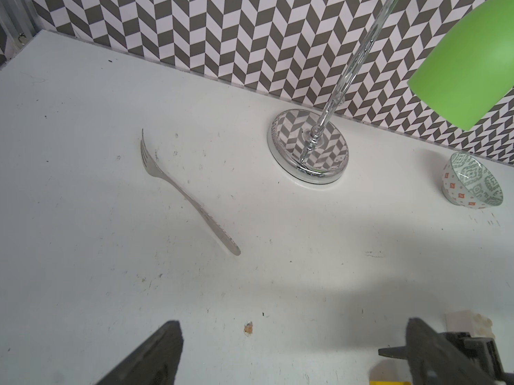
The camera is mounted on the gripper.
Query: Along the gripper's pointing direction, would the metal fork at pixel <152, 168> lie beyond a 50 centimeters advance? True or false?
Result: false
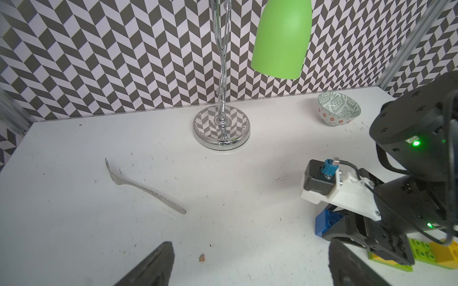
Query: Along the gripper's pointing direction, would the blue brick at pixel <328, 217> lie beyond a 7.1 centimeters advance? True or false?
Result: true
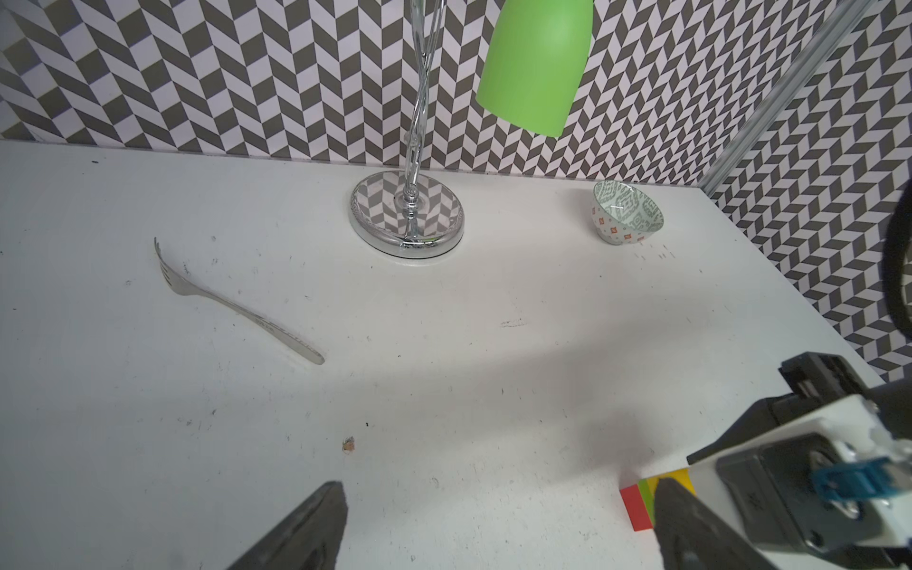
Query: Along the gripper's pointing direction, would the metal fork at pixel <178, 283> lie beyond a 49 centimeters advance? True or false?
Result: false
